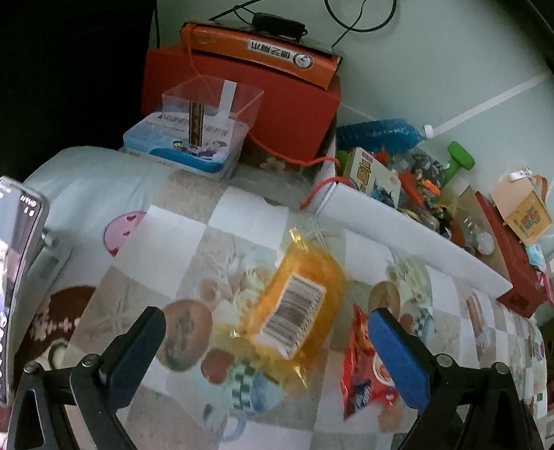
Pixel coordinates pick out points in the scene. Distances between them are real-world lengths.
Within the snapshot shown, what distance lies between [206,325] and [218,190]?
0.396 ft

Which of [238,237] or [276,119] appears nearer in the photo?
[238,237]

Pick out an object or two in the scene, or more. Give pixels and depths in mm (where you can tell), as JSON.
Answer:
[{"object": "yellow snack bag", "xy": [295, 309], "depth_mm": 129}, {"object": "red snack bag", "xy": [361, 367], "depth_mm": 125}, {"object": "stand", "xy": [48, 263]}, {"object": "clear box", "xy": [211, 115]}]

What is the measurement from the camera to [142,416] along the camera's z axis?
0.320 feet

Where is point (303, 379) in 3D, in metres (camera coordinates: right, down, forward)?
(0.017, 0.091, 0.122)

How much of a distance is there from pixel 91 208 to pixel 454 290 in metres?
0.421

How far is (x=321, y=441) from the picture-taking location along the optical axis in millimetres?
117

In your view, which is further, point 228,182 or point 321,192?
point 228,182

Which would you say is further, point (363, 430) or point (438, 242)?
point (438, 242)

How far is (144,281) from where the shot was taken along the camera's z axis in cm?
15.3

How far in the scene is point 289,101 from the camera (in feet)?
0.981

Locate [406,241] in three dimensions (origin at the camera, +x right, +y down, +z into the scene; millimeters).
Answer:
(156, 18, 262)

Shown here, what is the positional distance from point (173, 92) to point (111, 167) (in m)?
0.112

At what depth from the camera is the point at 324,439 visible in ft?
0.389

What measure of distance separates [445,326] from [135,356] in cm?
29.1

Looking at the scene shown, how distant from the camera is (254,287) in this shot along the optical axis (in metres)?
0.172

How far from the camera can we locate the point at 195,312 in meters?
0.155

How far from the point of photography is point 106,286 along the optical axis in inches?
5.23
